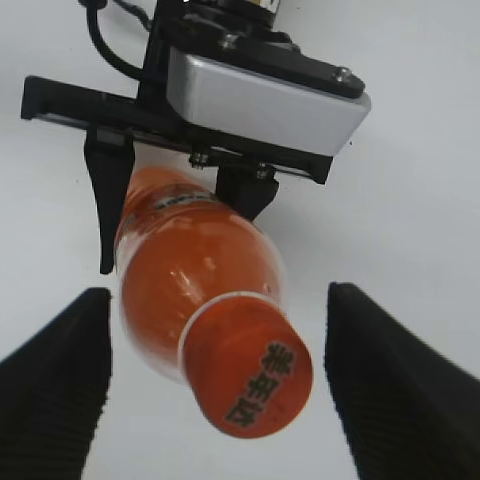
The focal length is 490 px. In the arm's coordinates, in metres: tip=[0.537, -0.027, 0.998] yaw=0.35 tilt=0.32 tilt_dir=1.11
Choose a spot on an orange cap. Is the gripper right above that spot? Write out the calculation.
Orange cap: pixel (251, 380)
Spot straight below the gripper: (222, 324)
Error right in the image: about 0.004 m
Error up in the image: about -0.010 m
Image right, in the arm's axes = (cos(yaw), sin(yaw)) = (cos(0.35), sin(0.35)) = (0.939, 0.343)
Image up, in the arm's axes = (-sin(yaw), cos(yaw)) = (-0.343, 0.939)
Move = error right * image right + error up * image up = 0.004 * (0.939, 0.343) + (-0.010) * (-0.343, 0.939) = (0.007, -0.008) m
New position = tip + move = (0.537, -0.027) + (0.007, -0.008) = (0.544, -0.035) m
Length of the move = sqrt(0.007^2 + (-0.008)^2) = 0.011 m
Lined up (within 0.02 m)? 0.011 < 0.02, so yes
